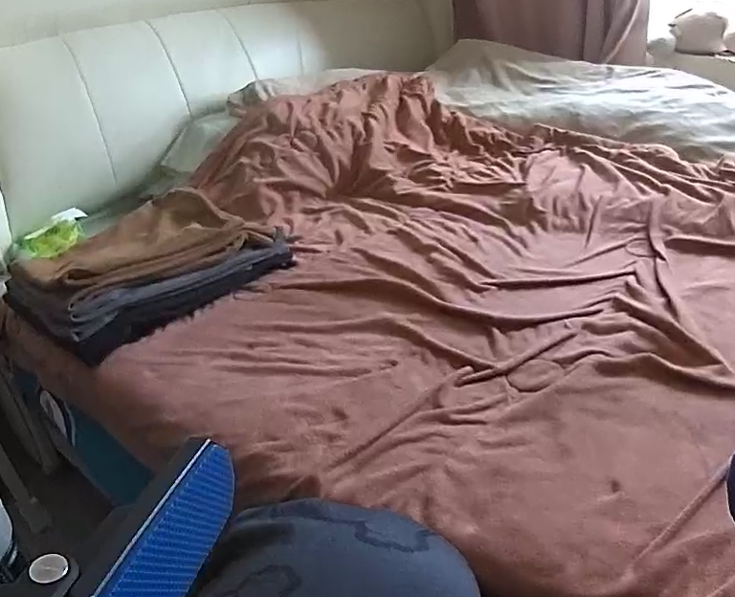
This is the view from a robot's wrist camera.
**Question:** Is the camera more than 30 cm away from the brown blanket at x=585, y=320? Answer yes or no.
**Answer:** yes

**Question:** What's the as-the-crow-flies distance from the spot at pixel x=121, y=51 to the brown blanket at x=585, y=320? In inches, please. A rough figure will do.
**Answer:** 41 in or so.

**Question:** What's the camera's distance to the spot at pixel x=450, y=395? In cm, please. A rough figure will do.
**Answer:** It's about 50 cm away.

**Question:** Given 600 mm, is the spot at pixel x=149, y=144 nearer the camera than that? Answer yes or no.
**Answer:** no

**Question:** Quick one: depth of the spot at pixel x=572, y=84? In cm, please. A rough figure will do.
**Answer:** It's 145 cm away.

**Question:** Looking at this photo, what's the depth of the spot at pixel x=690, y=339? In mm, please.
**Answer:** Close to 514 mm.

